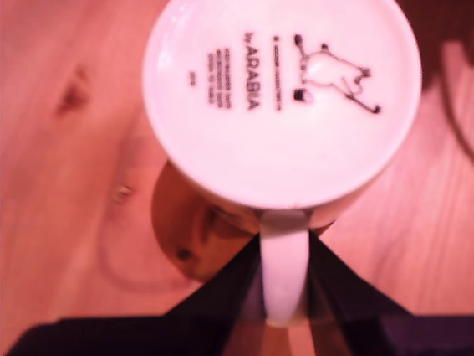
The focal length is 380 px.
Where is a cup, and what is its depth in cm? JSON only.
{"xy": [283, 73], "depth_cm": 9.8}
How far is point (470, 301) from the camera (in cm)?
17.2
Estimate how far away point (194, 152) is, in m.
0.09
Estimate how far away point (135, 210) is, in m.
0.18
